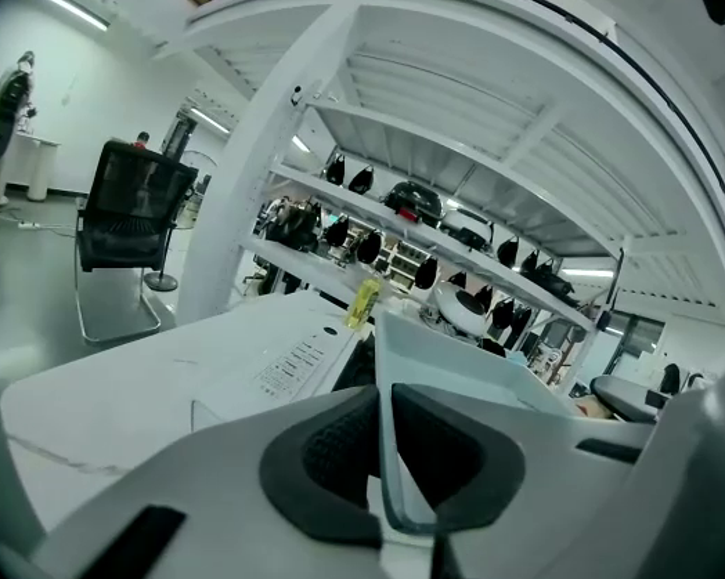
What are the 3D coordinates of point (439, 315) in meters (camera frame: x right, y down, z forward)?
(0.387, 0.134, 1.006)

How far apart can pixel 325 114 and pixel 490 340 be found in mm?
1649

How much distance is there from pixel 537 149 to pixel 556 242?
1231mm

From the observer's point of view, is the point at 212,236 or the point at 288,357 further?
the point at 212,236

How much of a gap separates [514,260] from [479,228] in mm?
742

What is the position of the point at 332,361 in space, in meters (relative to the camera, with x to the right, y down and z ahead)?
(-0.038, 0.091, 0.257)

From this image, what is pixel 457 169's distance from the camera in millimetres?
1006

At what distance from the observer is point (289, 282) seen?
186.4 centimetres

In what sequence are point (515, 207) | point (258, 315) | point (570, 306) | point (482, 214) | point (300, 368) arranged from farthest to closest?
point (482, 214), point (515, 207), point (570, 306), point (258, 315), point (300, 368)

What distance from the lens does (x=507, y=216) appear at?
3.966 ft

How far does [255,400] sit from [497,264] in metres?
0.973

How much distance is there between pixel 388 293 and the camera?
1.053 metres

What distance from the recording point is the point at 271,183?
1077 millimetres

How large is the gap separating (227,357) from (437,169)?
4.501ft

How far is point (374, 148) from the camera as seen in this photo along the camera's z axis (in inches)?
49.24

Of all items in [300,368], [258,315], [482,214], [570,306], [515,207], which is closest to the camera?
[300,368]

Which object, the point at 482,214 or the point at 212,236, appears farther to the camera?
the point at 482,214

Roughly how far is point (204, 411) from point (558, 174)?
9.805 ft

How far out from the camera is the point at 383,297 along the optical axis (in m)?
1.043

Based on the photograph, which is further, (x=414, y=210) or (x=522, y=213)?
(x=522, y=213)

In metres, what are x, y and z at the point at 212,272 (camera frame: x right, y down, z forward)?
(-0.866, -0.093, 1.074)

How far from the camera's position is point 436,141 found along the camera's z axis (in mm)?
809

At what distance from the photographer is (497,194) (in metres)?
1.018
